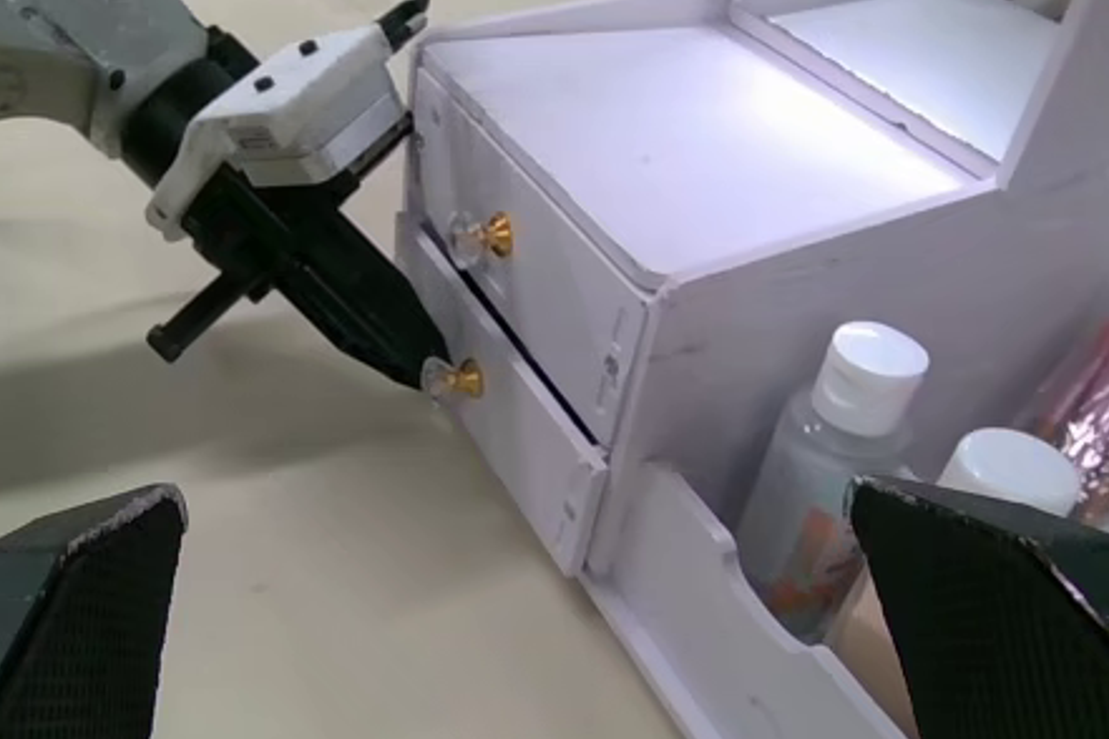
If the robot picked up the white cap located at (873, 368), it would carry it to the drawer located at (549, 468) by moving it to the left in the frame.
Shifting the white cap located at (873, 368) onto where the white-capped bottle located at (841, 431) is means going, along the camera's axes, 0.1in to the left, 0.6in down and 0.4in forward.
